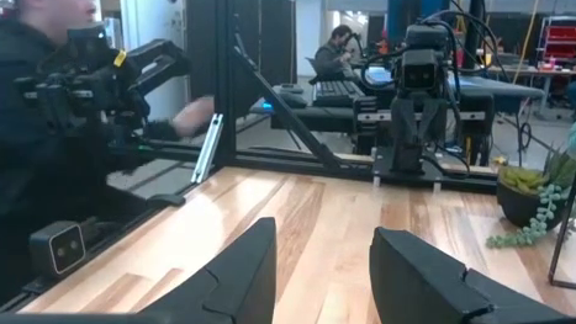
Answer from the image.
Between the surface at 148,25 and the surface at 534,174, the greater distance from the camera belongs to the surface at 148,25.
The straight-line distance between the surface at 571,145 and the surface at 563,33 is 5386 mm.
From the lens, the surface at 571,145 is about 352 mm away.
